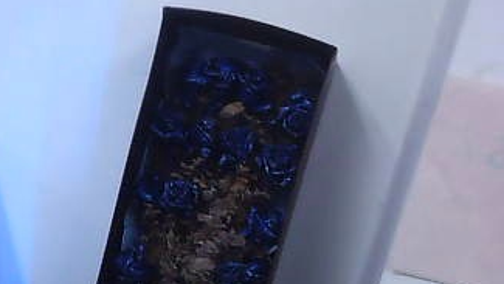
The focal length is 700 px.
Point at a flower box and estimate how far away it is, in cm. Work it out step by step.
Pixel: (219, 187)
Endpoints: (124, 169), (292, 211)
Apparent size = sqrt((292 - 124)**2 + (211 - 169)**2) = 173 px
True size ~ 21.1 cm
Depth = focal length * true size / apparent size = 700 * 21.1 / 173 = 85.4 cm
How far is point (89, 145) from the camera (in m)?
0.994
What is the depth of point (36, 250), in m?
1.052
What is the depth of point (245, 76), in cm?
85.4
